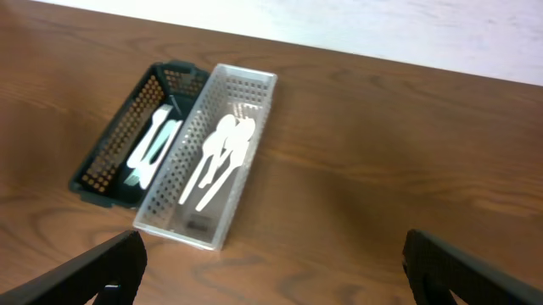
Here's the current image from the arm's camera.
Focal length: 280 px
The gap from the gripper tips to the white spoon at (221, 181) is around 429 millimeters.
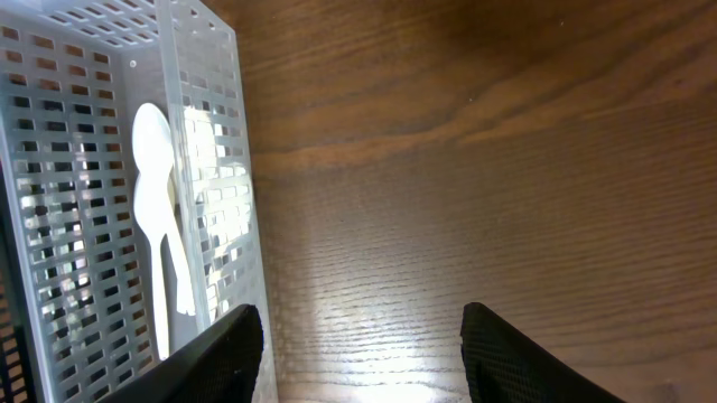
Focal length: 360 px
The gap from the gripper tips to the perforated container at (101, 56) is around 309 millimeters.
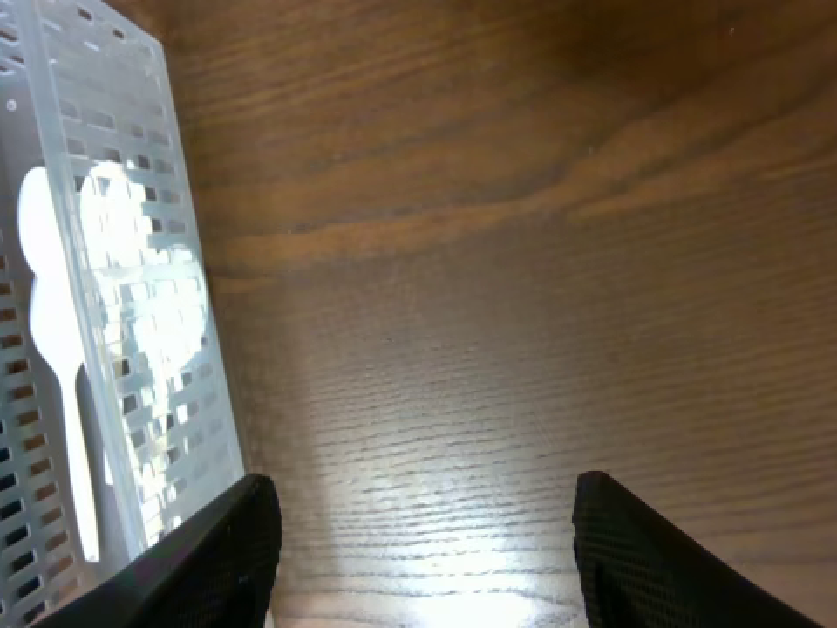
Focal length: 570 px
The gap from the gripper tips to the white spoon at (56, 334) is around 273 millimeters.
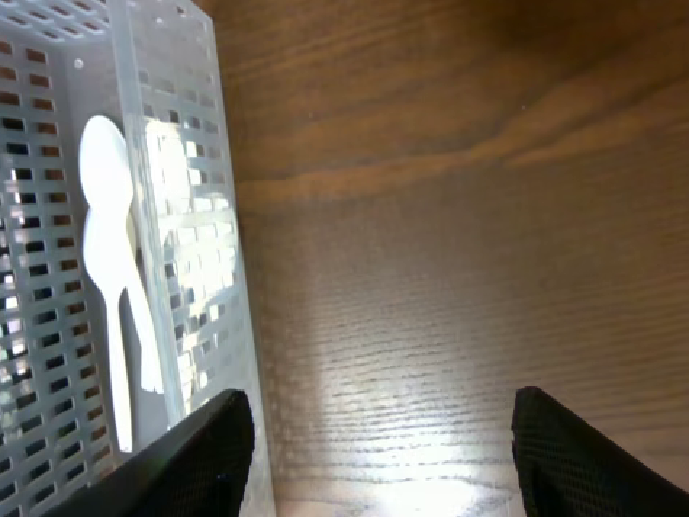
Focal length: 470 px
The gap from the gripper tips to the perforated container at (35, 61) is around 311 millimeters.
